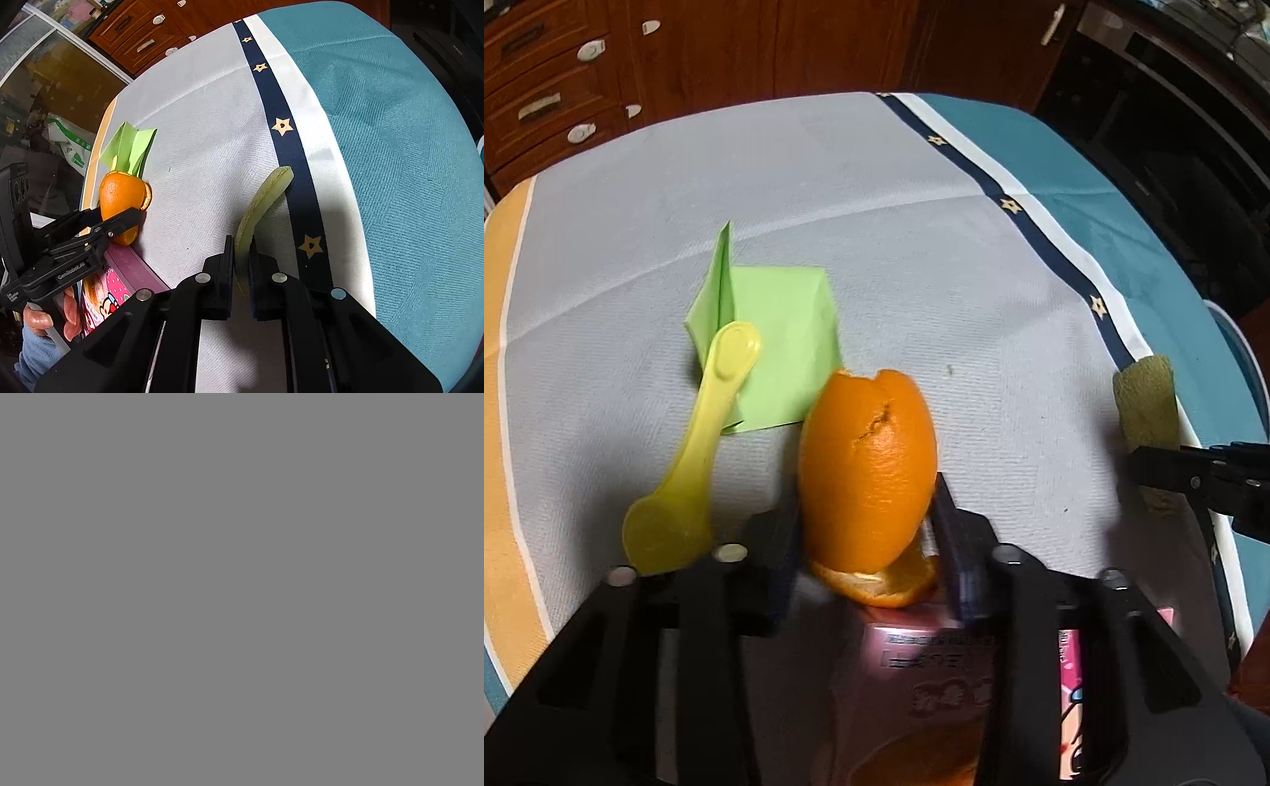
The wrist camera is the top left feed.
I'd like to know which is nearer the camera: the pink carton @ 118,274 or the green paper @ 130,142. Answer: the pink carton
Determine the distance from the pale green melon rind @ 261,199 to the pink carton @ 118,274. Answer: 4.6 inches
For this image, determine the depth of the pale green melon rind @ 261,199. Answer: 4.3 inches
